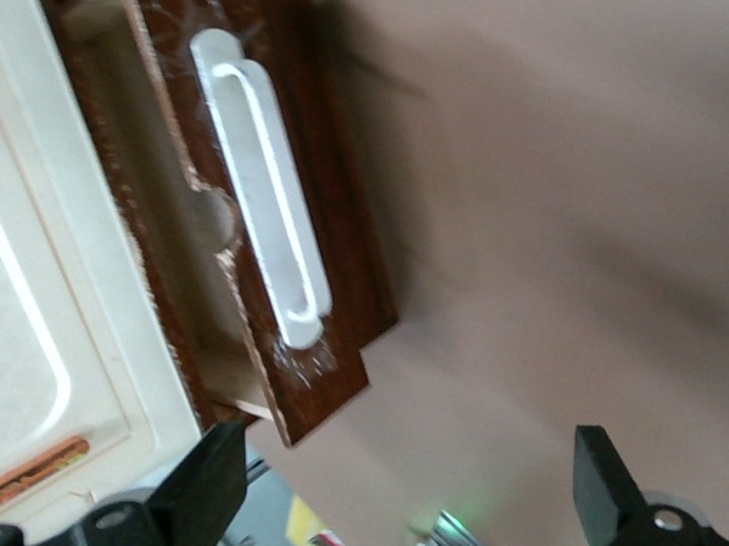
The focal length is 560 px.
To grab the handle seen at 238,93, do I steer left or right? -> To line up with the handle seen at 238,93, the gripper must shift left.
How far should I advance the hand so its fingertips are level with the handle seen at 238,93 (cm)? No need to be exact. -> The axial distance from the jaws to the handle seen at 238,93 is 18 cm.
State the up/down offset of the handle seen at 238,93 from the gripper's pointing line in the gripper's own frame. I need it in cm. No need to be exact. -> From the hand camera's perspective, the handle seen at 238,93 is offset from the gripper centerline by 10 cm up.
